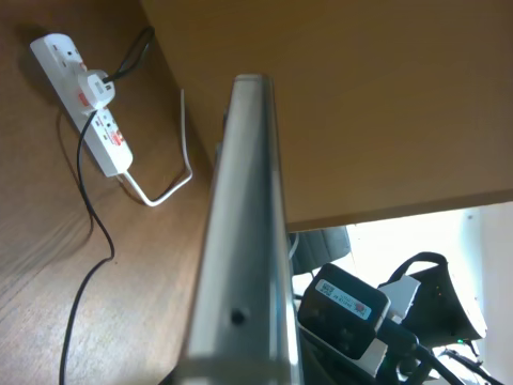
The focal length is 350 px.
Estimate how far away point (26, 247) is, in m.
0.379
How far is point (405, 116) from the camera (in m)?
0.793
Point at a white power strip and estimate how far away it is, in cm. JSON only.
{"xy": [55, 48], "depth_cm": 45.8}
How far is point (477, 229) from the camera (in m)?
2.980
